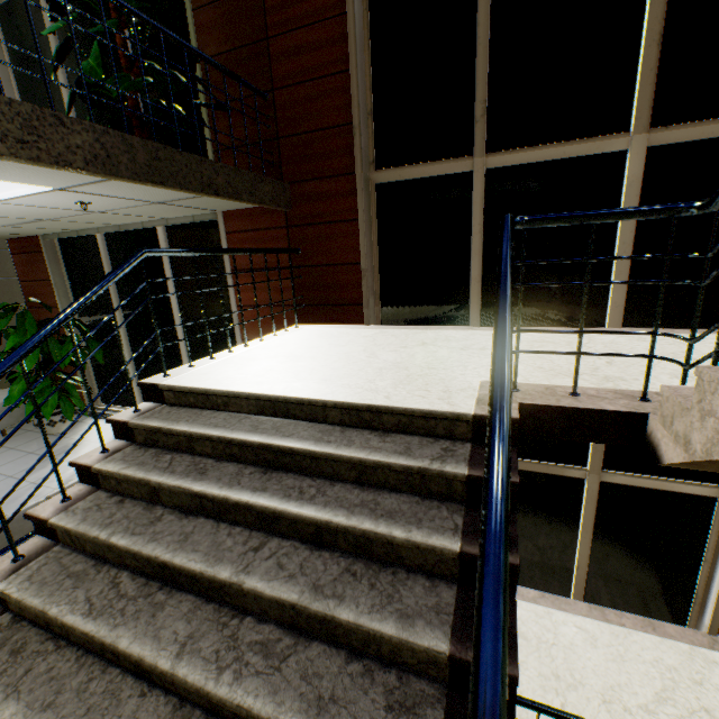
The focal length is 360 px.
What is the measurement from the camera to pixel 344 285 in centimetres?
454

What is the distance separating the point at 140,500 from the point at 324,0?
4.96 metres

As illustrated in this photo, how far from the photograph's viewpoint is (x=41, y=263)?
6520 millimetres

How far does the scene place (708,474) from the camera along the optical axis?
3.83m

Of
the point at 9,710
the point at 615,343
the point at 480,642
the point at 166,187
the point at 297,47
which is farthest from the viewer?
the point at 297,47

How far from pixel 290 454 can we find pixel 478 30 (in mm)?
4246

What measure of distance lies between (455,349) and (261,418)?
1.74m

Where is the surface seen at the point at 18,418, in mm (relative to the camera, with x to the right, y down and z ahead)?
(-5965, 1032, 6289)

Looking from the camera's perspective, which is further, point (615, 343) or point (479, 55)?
point (479, 55)

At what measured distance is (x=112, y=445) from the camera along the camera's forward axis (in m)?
2.54

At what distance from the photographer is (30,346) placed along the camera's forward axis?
6.61ft

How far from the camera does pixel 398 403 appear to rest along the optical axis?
207 cm

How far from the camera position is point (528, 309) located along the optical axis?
402 cm

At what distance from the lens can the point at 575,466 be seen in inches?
169

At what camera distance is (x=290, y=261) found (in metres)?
4.47

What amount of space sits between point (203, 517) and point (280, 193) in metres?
3.62

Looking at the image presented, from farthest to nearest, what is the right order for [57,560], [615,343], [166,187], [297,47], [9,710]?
[297,47], [615,343], [166,187], [57,560], [9,710]

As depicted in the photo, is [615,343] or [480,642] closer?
[480,642]

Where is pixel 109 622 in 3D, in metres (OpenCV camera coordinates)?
(-1.13, 1.19, 1.63)

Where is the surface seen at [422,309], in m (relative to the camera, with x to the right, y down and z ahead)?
(0.78, -0.62, 4.44)

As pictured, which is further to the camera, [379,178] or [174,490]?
[379,178]

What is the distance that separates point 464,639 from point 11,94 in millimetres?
9173

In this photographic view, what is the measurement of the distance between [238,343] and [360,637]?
4530 mm
